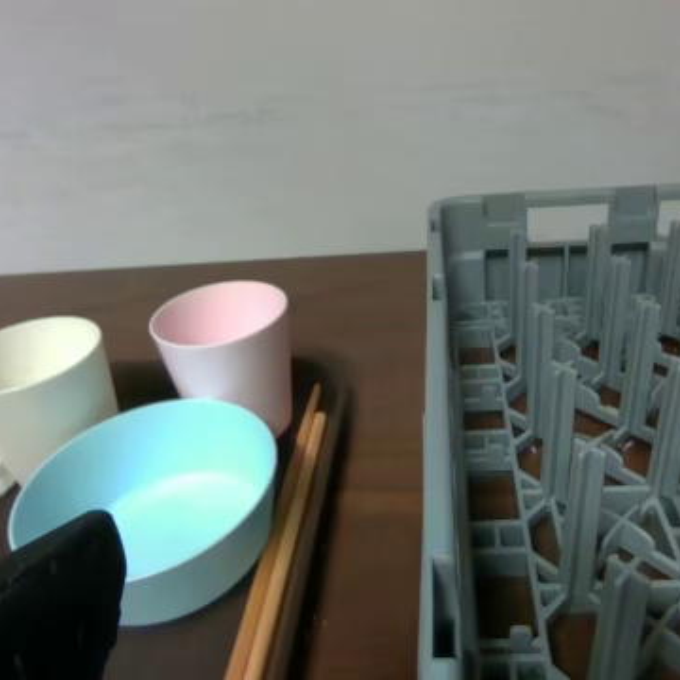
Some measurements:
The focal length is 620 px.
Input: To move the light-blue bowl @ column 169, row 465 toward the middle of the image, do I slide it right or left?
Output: right
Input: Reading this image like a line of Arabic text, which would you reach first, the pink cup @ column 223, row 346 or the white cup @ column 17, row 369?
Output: the pink cup
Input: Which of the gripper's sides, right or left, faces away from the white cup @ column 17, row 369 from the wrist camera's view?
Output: right
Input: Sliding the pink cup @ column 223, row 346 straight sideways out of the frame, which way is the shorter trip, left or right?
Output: left
